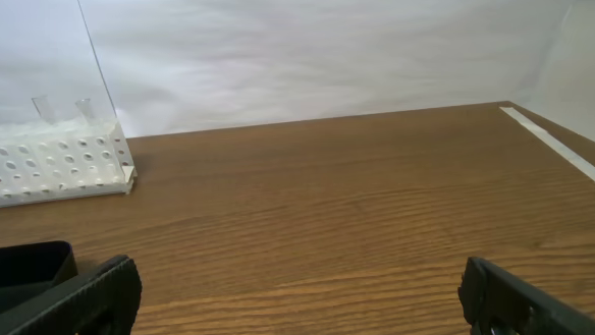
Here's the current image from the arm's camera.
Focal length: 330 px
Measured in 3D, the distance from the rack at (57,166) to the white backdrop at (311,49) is 0.417 m.
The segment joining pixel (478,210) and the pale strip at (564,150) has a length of 0.248 m.
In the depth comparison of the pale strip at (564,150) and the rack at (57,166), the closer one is the rack.
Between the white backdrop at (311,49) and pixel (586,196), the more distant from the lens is the white backdrop at (311,49).
